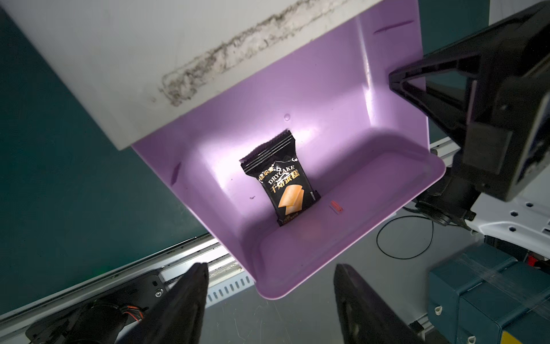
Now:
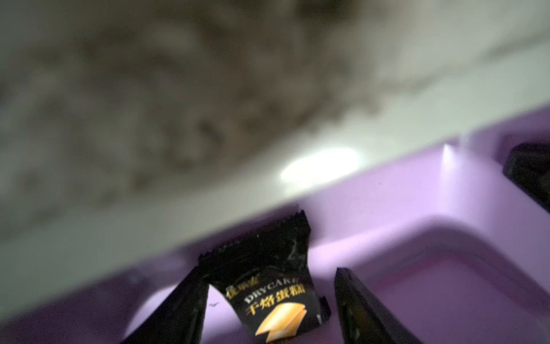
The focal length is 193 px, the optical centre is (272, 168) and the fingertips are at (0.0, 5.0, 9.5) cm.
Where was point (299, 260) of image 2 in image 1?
[292, 157]
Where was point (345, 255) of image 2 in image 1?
[319, 163]
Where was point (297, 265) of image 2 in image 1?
[292, 159]
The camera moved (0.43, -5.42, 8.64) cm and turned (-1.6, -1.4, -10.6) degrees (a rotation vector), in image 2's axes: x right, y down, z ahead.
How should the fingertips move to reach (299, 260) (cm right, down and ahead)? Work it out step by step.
Same point in image 1: (292, 157)
Lens distortion: small
With the camera's turn undone = (292, 157) rotated by (1.6, 1.4, 10.6) degrees = (299, 156)
Disparity in y = 156 − 260 = -104 px
Pixels from centre = 156 − 168 = -12 px
Depth = (focal length × move down − pixels from centre × move ahead) / disparity = (193 × (-5.42) − (-12) × 8.64) / (-104) = (-1046.06 − (-103.68)) / (-104) = -942.38 / (-104) = 9.1 cm
Right of the camera ≈ 1.3 cm
Down from the camera ≈ 4.1 cm
From the fingertips = (right, down, depth) − fingertips = (1.3, 4.1, 9.1) − (0.0, 5.0, 9.5) = (1.3, -0.9, -0.4) cm
If I closed now, would that point be between the fingertips? maybe
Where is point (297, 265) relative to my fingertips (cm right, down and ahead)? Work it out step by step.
Same point in image 1: (292, 159)
Lens distortion: small
With the camera's turn undone = (292, 159) rotated by (1.6, 1.4, 10.6) degrees = (299, 158)
Disparity in y = 158 − 265 = -107 px
Pixels from centre = 158 − 168 = -10 px
Depth = (focal length × move down − pixels from centre × move ahead) / disparity = (193 × (-5.42) − (-10) × 8.64) / (-107) = (-1046.06 − (-86.4)) / (-107) = -959.66 / (-107) = 9.0 cm
Right of the camera ≈ 1.2 cm
Down from the camera ≈ 4.3 cm
From the fingertips = (right, down, depth) − fingertips = (1.2, 4.3, 9.0) − (0.0, 5.0, 9.5) = (1.2, -0.7, -0.5) cm
If I closed now, would that point be between the fingertips? yes
